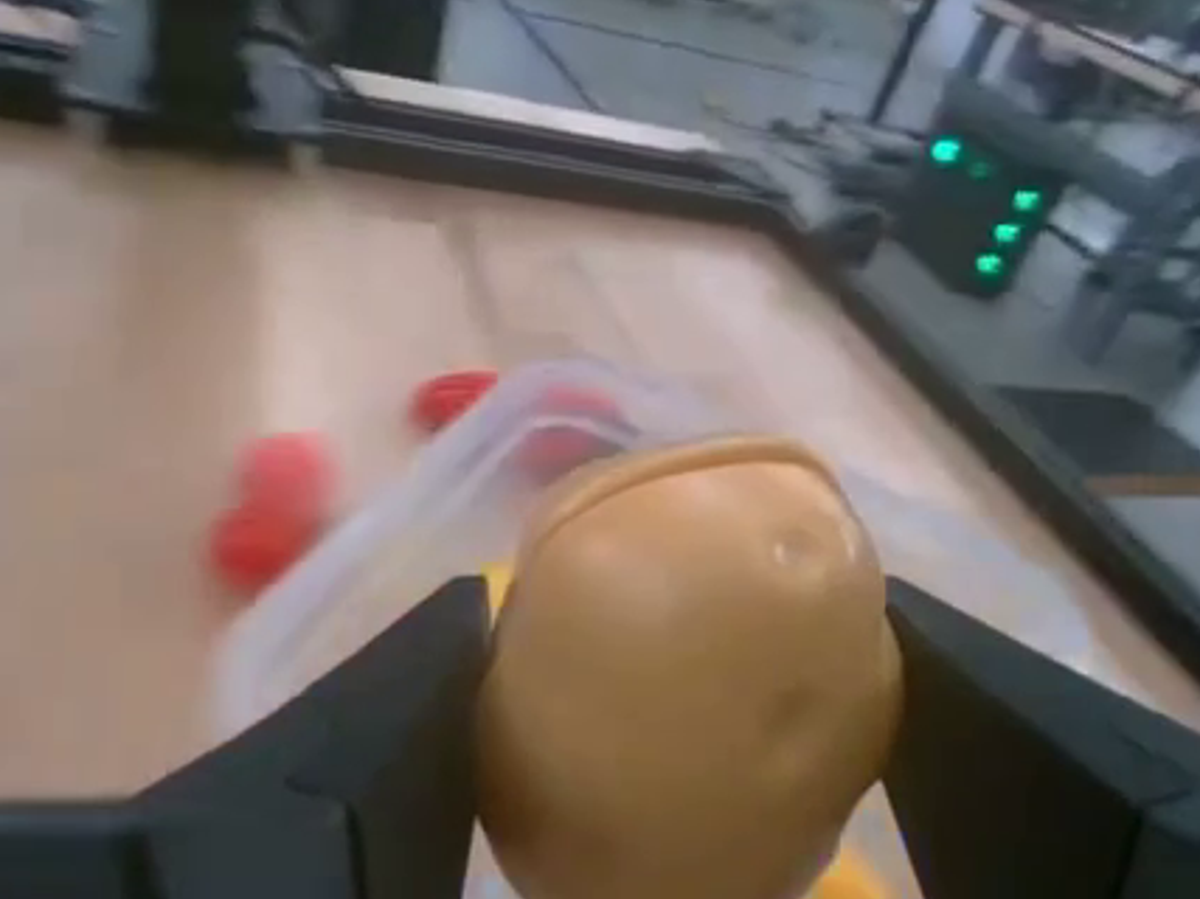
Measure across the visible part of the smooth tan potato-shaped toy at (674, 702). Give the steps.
Physical span ≈ 4.0 cm
Opposite edges: (481, 702), (897, 702)
Apparent span = 897 - 481 = 416 px
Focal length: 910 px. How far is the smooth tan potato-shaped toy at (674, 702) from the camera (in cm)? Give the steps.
Depth = focal length · physical span / apparent span = 910 · 4.0 / 416 = 8.8 cm
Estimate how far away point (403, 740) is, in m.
0.067
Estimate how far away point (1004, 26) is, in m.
3.466
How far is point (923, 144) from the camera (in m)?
3.525
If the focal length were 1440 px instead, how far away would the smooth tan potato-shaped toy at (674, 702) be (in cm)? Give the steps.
Depth = focal length · physical span / apparent span = 1440 · 4.0 / 416 = 13.8 cm
